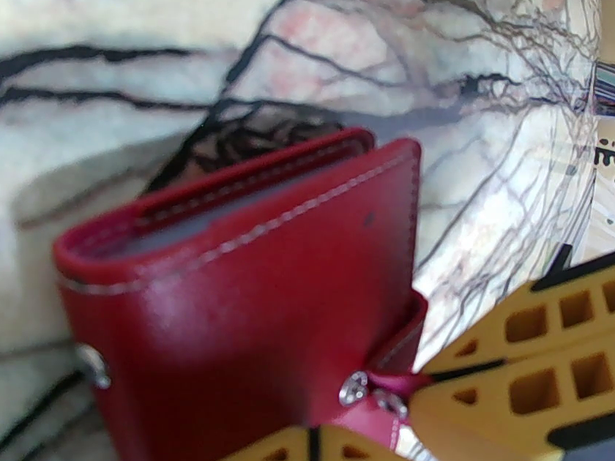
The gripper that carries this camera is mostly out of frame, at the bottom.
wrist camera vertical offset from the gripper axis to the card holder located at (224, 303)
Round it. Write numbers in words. up four centimetres
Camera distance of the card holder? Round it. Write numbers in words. six centimetres
